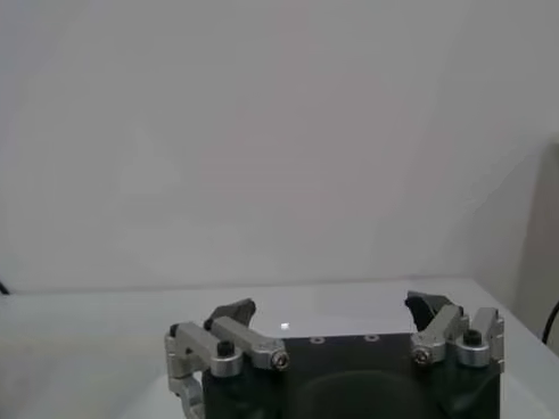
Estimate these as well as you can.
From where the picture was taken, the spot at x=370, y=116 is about 509 millimeters away.
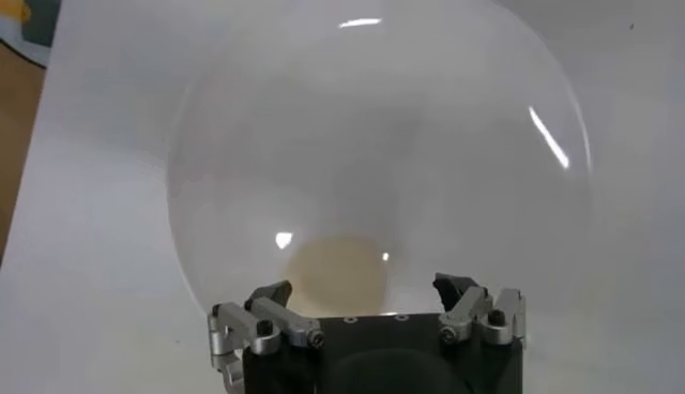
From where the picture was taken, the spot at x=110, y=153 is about 276 millimeters away.
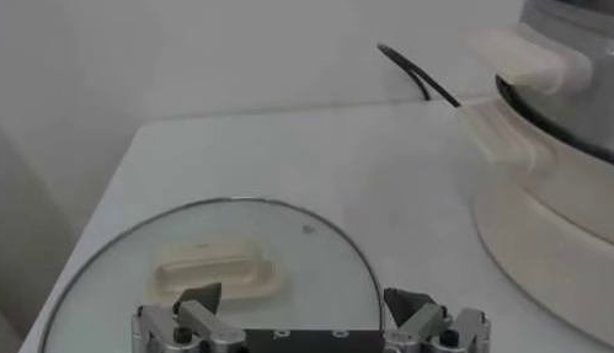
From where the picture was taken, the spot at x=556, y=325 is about 319 millimeters away.
